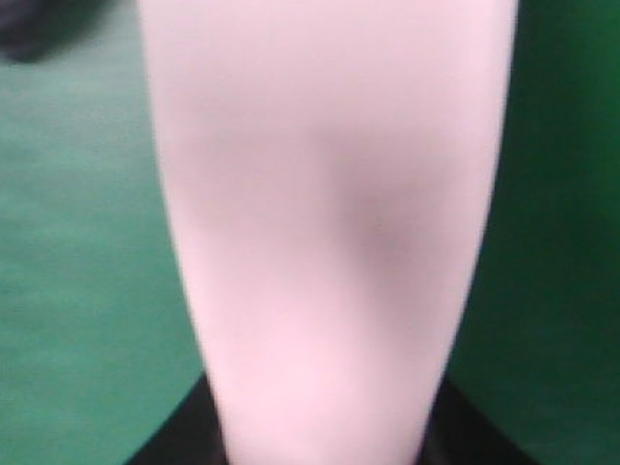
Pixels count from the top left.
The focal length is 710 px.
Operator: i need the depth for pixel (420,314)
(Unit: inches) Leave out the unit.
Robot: 3.4
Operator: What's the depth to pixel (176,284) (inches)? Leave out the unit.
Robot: 8.0
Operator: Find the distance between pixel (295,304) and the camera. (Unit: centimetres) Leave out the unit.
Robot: 8.4
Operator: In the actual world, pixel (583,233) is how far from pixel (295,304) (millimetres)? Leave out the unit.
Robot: 136
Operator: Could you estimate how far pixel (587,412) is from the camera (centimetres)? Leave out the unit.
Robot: 21.1
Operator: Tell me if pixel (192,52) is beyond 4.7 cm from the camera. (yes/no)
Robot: Yes
